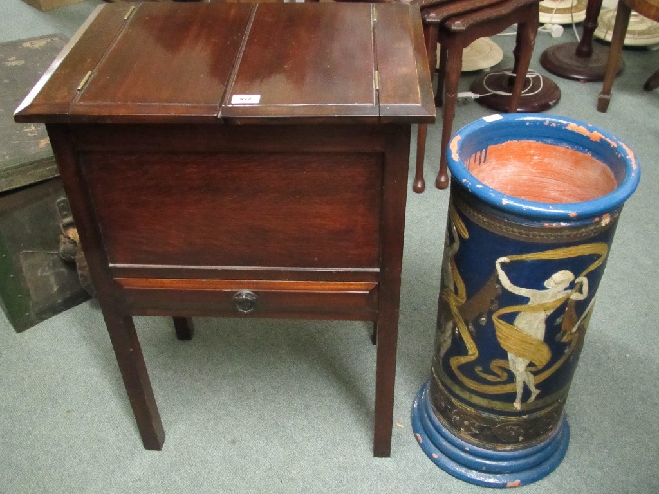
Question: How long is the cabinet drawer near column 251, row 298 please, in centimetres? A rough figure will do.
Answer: 36 cm

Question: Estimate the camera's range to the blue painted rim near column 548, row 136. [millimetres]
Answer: 1558 mm

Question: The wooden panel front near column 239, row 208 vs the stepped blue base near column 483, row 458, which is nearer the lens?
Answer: The wooden panel front

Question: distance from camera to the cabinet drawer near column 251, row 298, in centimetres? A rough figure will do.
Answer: 147 cm

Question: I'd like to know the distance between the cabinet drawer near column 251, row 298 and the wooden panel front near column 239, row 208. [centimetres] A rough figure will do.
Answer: 15 cm

